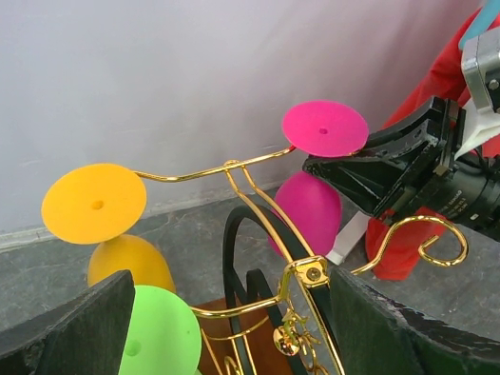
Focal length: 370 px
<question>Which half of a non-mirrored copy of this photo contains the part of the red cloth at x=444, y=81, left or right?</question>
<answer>Right.</answer>
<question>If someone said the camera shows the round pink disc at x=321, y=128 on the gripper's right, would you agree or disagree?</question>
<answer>Agree.</answer>
